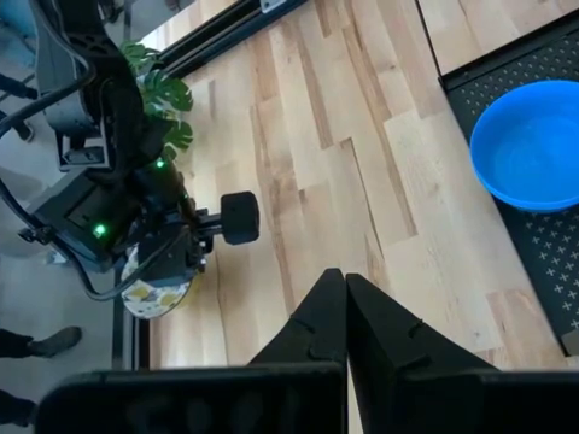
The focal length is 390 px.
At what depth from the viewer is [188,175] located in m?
0.640

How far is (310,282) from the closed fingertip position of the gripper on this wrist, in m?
0.364

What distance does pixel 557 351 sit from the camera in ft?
1.057

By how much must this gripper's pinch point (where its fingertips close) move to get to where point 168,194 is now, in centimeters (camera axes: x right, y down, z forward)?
(-13.4, -4.2, 27.8)

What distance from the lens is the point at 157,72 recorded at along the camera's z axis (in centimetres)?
62.7

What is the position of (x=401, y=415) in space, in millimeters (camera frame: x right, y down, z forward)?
(18, 31, 60)

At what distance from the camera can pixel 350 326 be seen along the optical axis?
8.6 centimetres

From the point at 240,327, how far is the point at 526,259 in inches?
13.21

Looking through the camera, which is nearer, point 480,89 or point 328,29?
point 480,89

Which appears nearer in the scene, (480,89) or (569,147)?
(569,147)

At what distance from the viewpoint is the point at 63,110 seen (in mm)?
322

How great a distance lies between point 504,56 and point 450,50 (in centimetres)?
6.6

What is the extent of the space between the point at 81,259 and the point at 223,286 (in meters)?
0.220

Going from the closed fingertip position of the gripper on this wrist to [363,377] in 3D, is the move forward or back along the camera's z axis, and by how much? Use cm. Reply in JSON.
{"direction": "back", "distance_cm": 2.7}

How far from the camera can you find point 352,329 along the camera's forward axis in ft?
0.281

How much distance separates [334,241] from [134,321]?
32.0 cm

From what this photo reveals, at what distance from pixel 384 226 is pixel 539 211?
0.517ft

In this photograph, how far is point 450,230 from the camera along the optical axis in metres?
0.401

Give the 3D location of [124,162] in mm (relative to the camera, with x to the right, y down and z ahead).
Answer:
(-139, -46, 339)

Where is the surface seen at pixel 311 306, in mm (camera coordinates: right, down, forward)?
(5, 19, 81)

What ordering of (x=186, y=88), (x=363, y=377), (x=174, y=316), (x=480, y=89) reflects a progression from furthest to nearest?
(x=186, y=88) → (x=174, y=316) → (x=480, y=89) → (x=363, y=377)

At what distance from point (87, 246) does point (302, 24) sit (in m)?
0.476

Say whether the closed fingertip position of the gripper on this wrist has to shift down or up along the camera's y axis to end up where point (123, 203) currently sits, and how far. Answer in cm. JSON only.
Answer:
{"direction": "up", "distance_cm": 3.2}

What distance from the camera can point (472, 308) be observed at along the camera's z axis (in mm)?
368

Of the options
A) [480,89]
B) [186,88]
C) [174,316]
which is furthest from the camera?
[186,88]

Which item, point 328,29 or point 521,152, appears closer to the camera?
point 521,152

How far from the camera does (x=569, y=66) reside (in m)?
0.387
